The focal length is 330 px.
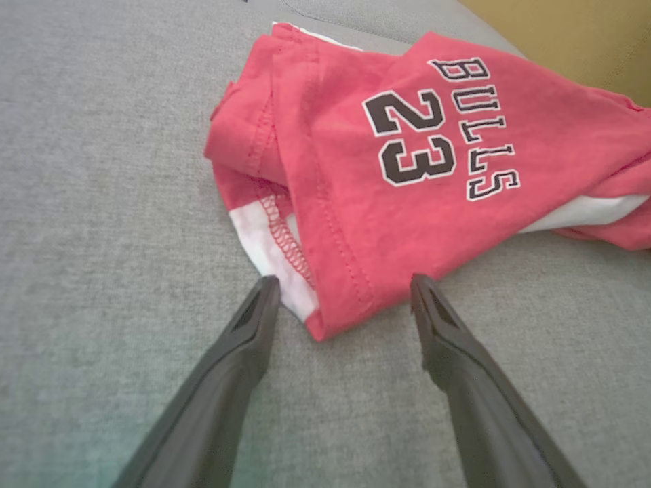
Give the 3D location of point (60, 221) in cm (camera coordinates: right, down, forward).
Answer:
(-7.9, -0.7, 10.1)

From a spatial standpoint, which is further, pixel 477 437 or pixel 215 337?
pixel 215 337

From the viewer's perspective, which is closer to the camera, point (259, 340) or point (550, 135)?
point (259, 340)

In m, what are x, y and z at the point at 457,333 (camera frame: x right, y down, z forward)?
(0.032, 0.022, 0.078)

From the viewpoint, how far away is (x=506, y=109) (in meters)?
0.139

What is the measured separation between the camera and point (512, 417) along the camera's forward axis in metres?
0.058

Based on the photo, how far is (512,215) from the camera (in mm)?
126

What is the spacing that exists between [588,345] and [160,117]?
0.200 metres

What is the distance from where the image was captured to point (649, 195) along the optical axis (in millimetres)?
145

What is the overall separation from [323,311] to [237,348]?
0.089 feet

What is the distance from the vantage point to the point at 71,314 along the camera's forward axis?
0.284ft

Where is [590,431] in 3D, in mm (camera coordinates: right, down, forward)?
(93, 66, 105)

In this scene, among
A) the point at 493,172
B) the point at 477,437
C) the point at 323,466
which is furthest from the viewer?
the point at 493,172

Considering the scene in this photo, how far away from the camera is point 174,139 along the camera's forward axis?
133mm

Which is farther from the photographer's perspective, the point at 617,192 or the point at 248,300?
the point at 617,192

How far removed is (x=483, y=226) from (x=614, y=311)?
0.085m

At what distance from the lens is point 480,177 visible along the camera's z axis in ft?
0.423

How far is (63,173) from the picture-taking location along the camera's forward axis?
4.37 inches

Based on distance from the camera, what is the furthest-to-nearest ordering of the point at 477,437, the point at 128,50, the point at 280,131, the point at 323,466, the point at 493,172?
the point at 128,50 > the point at 493,172 > the point at 280,131 > the point at 323,466 > the point at 477,437

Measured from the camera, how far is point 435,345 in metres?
0.079

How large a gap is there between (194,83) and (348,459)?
0.170 metres

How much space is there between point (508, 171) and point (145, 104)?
15.3 cm

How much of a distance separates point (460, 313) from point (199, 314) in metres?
0.088
